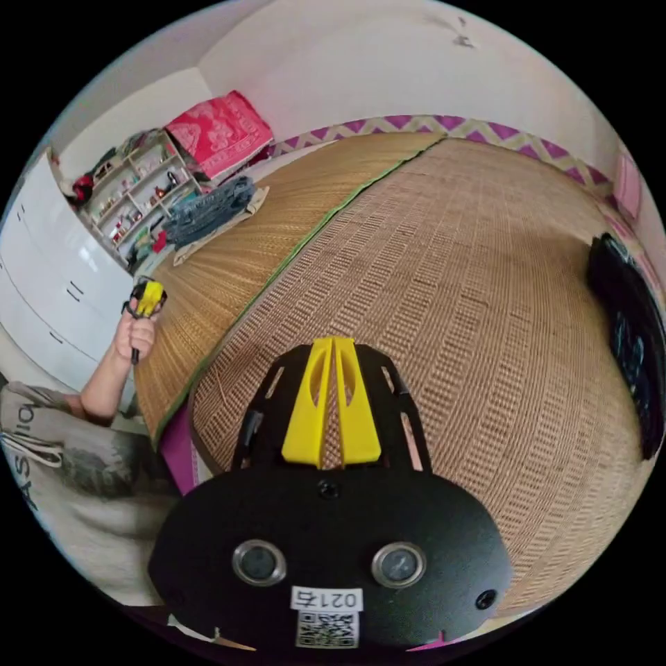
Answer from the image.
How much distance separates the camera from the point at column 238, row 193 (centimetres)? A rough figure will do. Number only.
48
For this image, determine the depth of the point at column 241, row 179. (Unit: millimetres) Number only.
468
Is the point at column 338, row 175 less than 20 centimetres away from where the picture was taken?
no
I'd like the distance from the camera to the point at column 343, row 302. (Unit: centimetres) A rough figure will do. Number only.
25
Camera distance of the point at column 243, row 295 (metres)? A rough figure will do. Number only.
0.33
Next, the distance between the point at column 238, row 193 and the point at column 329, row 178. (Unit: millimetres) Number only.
304
